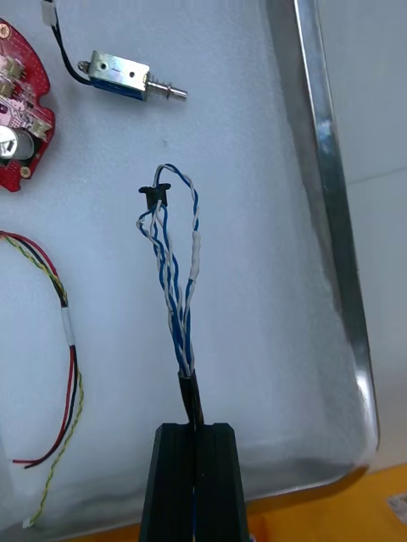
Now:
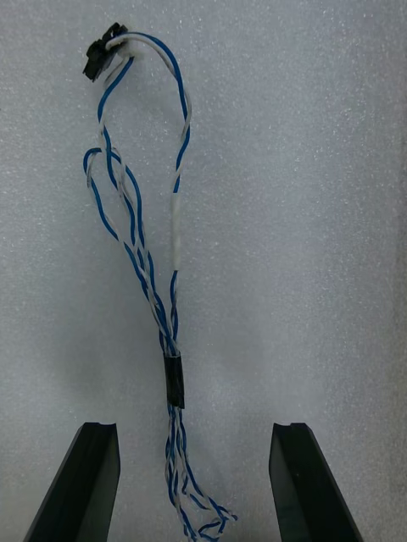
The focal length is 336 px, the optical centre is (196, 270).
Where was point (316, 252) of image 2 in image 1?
[254, 261]
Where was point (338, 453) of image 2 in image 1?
[287, 387]
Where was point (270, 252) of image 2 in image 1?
[229, 262]
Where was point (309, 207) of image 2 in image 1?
[246, 238]
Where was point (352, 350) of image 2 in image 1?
[284, 317]
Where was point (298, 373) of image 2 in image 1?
[253, 333]
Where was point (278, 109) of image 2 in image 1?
[225, 192]
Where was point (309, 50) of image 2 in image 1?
[236, 164]
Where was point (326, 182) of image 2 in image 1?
[254, 225]
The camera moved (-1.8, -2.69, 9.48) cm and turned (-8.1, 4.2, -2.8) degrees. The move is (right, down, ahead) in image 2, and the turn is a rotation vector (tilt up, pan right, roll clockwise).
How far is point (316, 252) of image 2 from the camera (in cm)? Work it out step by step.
Same point in image 1: (254, 261)
Lens distortion: small
Corrected for the turn = (254, 261) rotated by (8.1, -4.2, 2.8) degrees = (231, 216)
Shift in x = 231 - 316 = -85 px
Pixels from centre = 231 - 196 = 35 px
Depth = (focal length * move right - pixels from centre * move ahead) / shift = (336 * (-1.8) - 35 * 9.48) / (-85) = (-604.8 - 331.8) / (-85) = -936.6 / (-85) = 11.0 cm
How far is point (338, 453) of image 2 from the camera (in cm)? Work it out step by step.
Same point in image 1: (287, 387)
Lens distortion: small
Corrected for the turn = (287, 387) rotated by (8.1, -4.2, 2.8) degrees = (254, 338)
Shift in y = 338 - 453 = -115 px
Pixels from centre = 338 - 270 = 68 px
Depth = (focal length * move down - pixels from centre * move ahead) / shift = (336 * (-2.69) - 68 * 9.48) / (-115) = (-903.84 - 644.64) / (-115) = -1548.48 / (-115) = 13.5 cm
